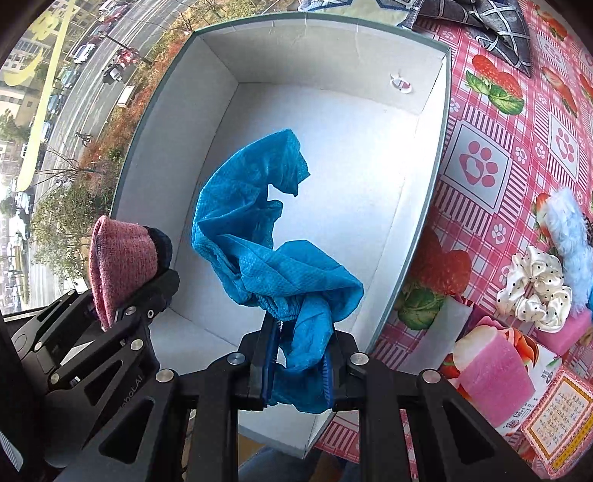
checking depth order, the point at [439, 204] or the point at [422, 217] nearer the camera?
The point at [422, 217].
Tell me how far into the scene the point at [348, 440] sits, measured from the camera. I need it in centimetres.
Approx. 17.3 cm.
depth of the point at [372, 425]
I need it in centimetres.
Approx. 4.4 cm.
